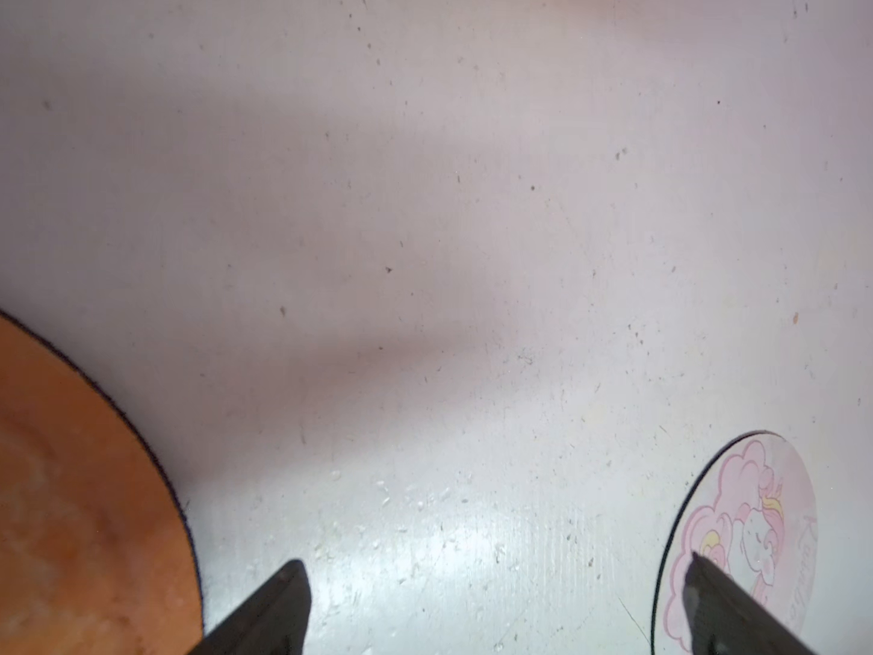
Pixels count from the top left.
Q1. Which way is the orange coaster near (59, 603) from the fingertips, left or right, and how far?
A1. 10.6 cm left.

